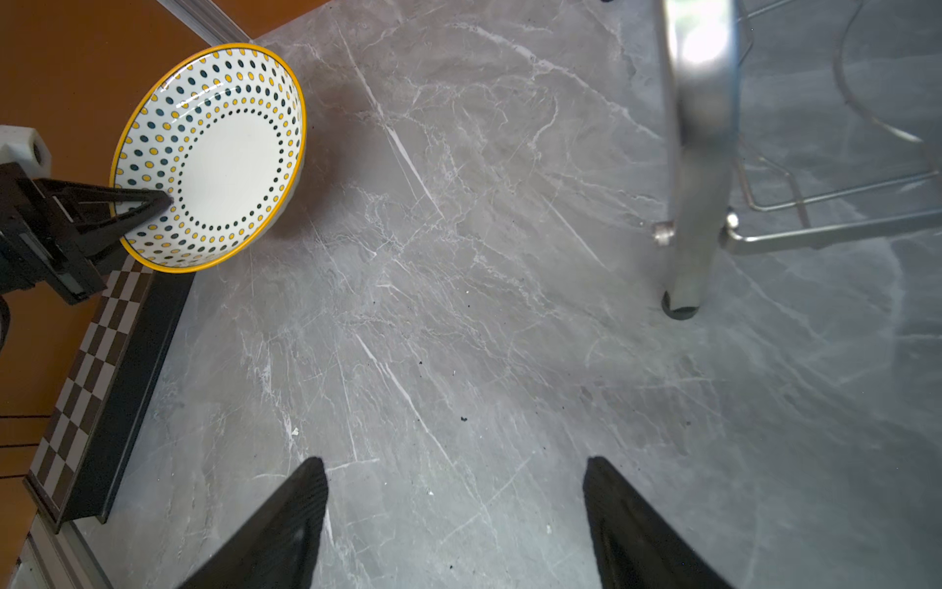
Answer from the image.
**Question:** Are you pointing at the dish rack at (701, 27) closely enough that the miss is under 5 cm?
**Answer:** Nope.

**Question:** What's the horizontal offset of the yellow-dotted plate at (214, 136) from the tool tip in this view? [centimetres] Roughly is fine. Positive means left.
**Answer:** +25

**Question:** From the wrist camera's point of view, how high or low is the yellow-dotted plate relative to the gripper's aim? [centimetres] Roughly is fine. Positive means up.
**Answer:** +7

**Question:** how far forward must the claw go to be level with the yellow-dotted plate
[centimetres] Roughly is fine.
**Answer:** 29

